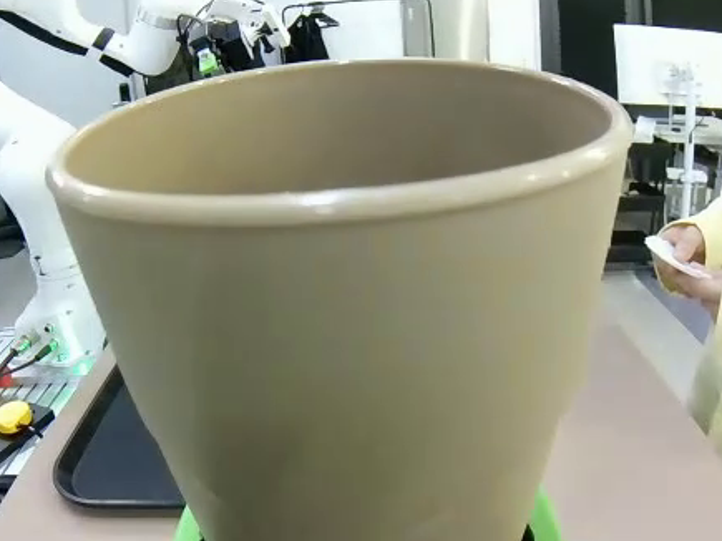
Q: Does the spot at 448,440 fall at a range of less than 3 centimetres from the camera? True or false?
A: False.
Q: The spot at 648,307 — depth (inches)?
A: Estimated at 98.6 inches.
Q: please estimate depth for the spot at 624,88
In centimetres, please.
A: I'd estimate 278.6 centimetres.
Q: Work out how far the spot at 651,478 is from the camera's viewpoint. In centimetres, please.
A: Depth: 39.4 centimetres.
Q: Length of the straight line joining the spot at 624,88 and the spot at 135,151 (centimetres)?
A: Approximately 316.1 centimetres.
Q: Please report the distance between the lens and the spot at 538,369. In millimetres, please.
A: Roughly 68 millimetres from the viewpoint.
